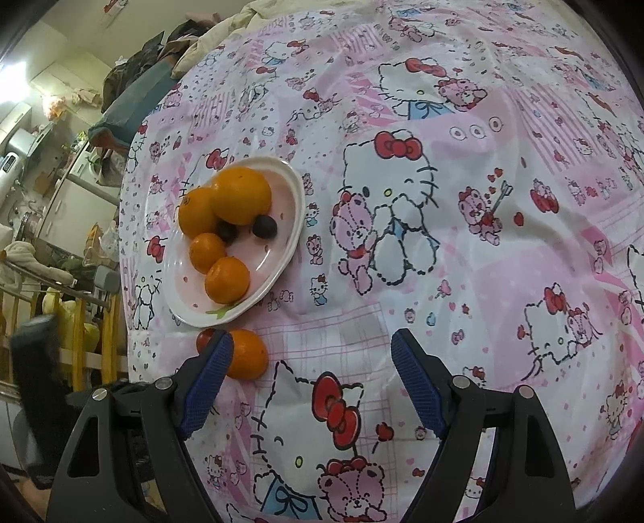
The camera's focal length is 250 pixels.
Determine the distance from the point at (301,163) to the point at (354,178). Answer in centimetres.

Approximately 7.4 cm.

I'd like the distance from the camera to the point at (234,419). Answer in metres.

Approximately 0.184 m.

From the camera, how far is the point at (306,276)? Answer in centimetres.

Approximately 20.3 cm.

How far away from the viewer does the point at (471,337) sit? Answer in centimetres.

Approximately 12.7 cm.

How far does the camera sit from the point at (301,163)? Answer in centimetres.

Approximately 24.5 cm.

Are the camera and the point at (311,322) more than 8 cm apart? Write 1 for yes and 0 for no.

1

